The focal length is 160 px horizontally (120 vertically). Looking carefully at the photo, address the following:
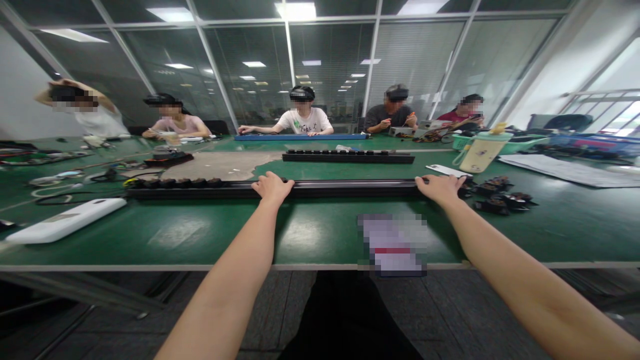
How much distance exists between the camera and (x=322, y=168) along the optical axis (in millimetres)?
670

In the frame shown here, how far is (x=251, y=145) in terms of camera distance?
137.6 centimetres

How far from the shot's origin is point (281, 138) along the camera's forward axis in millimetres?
1294

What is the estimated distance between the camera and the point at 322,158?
2.496 feet

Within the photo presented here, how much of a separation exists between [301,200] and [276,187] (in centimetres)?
10.2

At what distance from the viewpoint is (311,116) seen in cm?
159.9

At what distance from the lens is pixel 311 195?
456 millimetres

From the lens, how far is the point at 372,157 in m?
0.745

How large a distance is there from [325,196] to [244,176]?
13.83 inches

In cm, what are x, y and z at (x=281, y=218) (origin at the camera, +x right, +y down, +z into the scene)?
(-9.8, 10.4, 37.0)

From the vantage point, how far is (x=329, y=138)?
1285mm

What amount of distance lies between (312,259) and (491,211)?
1.456 feet

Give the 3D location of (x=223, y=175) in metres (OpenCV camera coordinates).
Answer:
(-0.388, -0.053, 0.610)

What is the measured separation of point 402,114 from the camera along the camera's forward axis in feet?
5.322

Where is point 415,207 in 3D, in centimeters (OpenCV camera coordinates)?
(23.5, 7.4, 39.3)

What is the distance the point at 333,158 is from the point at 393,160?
0.921 feet

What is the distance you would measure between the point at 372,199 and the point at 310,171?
12.01 inches
